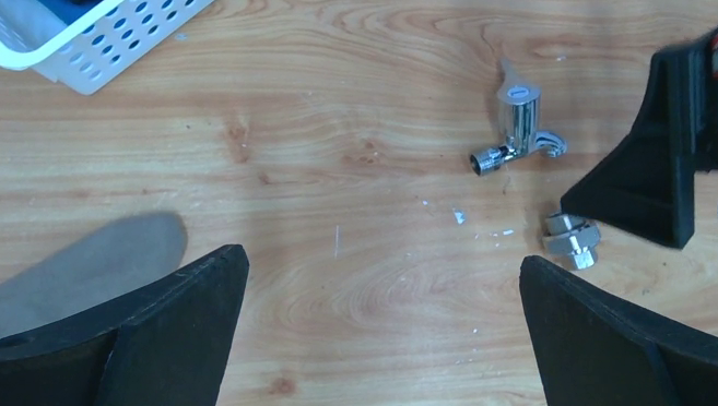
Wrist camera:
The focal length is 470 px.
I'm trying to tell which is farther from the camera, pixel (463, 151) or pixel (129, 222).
Probably pixel (463, 151).
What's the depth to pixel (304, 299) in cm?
Approximately 32.7 centimetres.
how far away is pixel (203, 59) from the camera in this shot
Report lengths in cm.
It's about 32.8 centimetres away.
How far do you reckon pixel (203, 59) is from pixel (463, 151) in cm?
About 19.7 centimetres, straight-line.
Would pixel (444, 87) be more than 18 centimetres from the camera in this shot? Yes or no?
Yes
